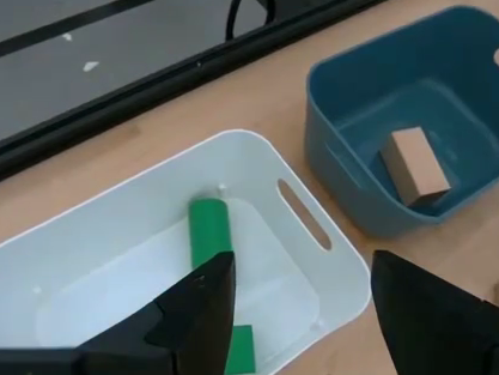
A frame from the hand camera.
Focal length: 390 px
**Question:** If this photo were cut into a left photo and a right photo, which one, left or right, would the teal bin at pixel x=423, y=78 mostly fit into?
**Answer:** right

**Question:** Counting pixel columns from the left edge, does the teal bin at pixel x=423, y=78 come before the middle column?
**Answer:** no

